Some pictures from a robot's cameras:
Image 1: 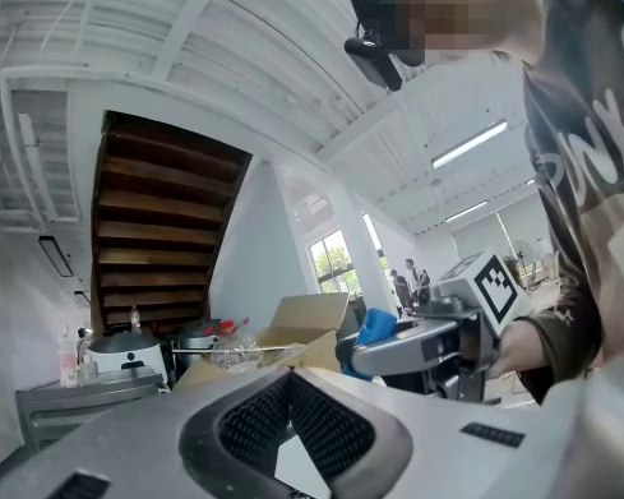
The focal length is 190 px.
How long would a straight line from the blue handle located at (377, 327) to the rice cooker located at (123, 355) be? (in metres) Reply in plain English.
Looks like 1.44 metres.
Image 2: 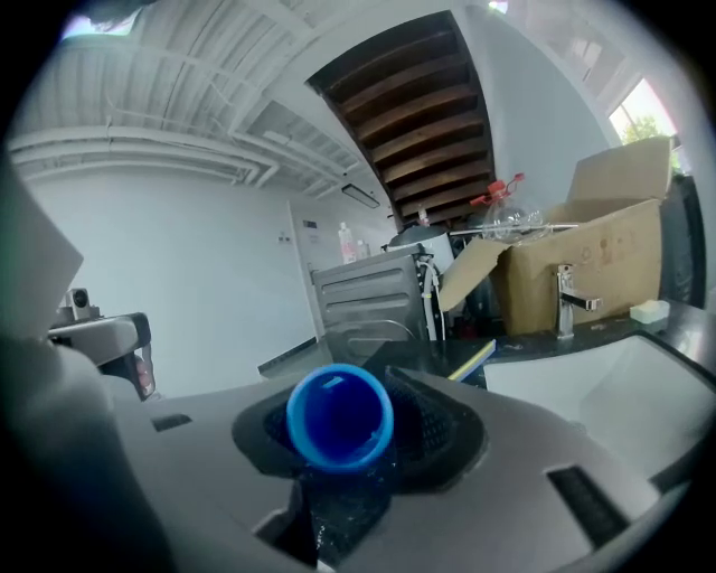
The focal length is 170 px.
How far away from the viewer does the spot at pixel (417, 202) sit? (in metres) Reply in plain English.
It's 1.98 metres away.
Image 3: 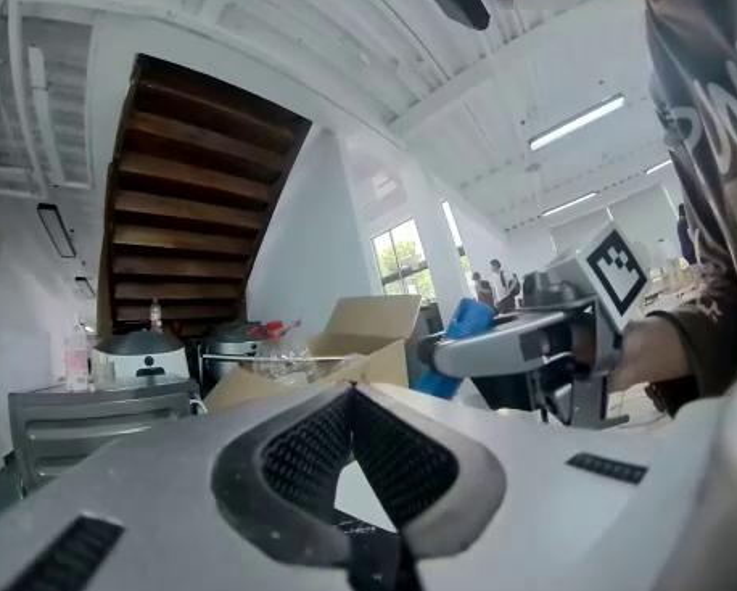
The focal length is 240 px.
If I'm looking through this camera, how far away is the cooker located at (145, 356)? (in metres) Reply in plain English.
I'd say 0.95 metres.
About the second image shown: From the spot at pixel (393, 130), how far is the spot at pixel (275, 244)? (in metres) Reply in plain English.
They're about 1.84 metres apart.
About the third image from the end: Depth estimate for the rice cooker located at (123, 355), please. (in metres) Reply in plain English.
About 0.74 metres from the camera.
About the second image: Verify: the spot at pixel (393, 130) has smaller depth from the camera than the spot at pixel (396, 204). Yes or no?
Yes.
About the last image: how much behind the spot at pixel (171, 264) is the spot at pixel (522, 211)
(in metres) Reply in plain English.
My estimate is 2.91 metres.
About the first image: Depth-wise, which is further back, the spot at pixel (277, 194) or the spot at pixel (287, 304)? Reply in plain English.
The spot at pixel (277, 194) is farther.
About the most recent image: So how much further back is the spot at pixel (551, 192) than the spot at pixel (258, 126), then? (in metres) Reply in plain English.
I'd say 2.63 metres.
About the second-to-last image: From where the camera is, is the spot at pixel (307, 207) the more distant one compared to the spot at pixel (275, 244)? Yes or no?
Yes.
